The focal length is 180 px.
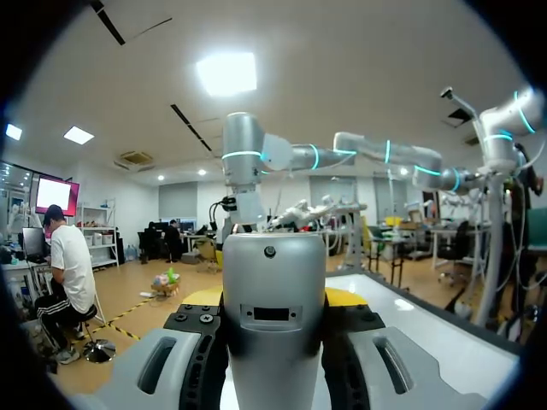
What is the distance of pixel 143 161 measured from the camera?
3367 millimetres

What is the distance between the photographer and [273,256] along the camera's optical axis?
74mm

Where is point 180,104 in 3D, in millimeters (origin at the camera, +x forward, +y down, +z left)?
(1862, -1436, 1303)

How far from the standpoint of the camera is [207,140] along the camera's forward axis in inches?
120.87

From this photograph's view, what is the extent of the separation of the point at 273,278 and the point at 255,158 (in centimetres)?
38.8

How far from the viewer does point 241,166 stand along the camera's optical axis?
0.413m

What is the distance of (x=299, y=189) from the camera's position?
17.360ft

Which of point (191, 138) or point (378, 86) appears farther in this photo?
point (191, 138)

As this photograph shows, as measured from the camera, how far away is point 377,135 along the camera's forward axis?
2.924 metres

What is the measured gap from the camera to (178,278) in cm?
239.0

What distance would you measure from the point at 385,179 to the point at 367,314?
5.333 meters

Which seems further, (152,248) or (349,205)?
(152,248)

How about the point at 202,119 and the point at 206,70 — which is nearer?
the point at 206,70

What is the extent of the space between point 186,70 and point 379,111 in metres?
2.689

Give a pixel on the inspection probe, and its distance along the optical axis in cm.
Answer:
(271, 282), 7.1 cm

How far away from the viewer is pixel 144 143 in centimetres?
257.3

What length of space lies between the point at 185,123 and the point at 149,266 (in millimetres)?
3412

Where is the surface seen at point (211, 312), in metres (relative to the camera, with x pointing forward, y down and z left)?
(0.072, 0.048, 0.031)
